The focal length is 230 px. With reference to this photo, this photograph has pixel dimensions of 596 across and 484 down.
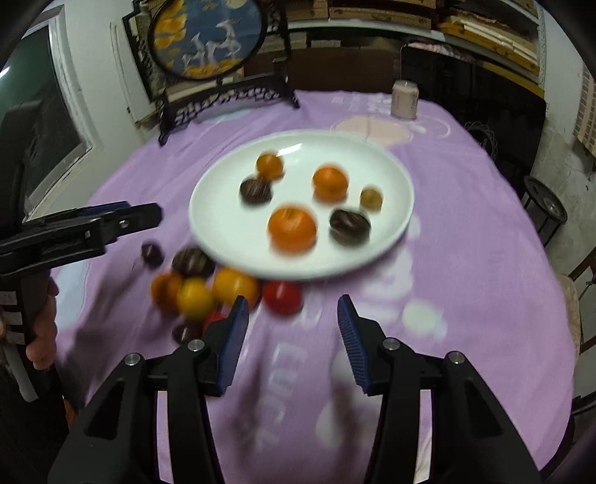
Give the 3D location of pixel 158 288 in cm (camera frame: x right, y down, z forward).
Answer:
(-12.3, 4.1, 17.8)

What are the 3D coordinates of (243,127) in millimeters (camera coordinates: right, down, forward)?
(-116, -259, 457)

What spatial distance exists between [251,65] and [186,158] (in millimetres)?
1032

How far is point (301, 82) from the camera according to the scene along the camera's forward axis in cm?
102.2

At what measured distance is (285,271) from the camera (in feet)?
0.571

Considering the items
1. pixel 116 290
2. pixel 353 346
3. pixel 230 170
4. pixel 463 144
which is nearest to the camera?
pixel 353 346

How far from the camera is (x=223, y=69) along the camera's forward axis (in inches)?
17.73

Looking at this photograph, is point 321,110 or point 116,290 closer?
point 116,290

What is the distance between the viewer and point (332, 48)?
84.8cm

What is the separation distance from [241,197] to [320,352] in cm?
18.7

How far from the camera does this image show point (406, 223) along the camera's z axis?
0.624ft

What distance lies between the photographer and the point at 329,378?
149 millimetres

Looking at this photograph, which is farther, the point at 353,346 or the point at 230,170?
the point at 230,170

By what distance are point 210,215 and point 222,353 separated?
204 millimetres

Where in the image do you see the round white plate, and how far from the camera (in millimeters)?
(223, 231), 243 millimeters

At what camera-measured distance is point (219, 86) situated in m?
0.485

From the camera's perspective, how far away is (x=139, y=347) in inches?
6.57

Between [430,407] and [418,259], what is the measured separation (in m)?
0.138
